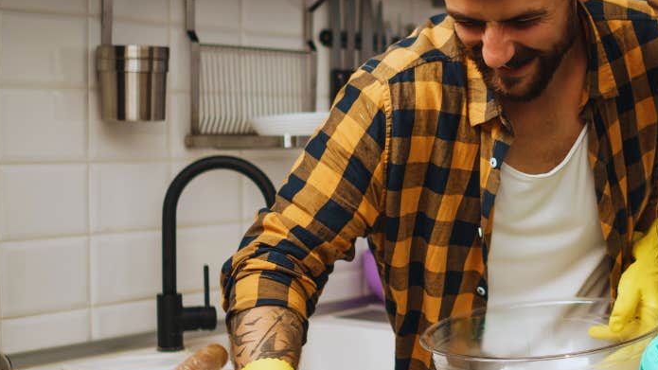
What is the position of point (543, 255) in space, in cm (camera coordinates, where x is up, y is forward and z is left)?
(-11, 158, -34)

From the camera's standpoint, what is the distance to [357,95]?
1541 millimetres

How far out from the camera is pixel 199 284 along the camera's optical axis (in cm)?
212

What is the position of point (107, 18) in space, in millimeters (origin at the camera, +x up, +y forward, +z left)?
(306, 1917, 405)

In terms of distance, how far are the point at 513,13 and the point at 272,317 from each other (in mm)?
516

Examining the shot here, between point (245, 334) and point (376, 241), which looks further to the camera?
point (376, 241)

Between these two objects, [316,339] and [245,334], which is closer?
[245,334]

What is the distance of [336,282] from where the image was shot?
240cm

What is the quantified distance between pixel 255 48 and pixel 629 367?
1.21m

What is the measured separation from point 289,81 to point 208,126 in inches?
9.6

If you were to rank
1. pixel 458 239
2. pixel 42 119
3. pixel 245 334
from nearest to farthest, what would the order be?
pixel 245 334
pixel 458 239
pixel 42 119

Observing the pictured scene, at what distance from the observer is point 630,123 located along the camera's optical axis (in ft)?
5.38

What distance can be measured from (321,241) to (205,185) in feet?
2.33

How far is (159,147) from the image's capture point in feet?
6.69

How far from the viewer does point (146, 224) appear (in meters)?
2.03

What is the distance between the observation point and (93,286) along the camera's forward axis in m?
1.95

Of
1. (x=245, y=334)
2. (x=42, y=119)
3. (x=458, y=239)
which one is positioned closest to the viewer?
(x=245, y=334)

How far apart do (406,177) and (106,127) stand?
67cm

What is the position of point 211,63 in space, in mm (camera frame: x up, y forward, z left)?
(247, 2109, 238)

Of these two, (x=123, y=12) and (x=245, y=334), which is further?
(x=123, y=12)

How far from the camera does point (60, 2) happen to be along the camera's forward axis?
1.87 metres

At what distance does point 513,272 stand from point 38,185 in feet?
2.83

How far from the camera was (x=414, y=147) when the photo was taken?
155 cm
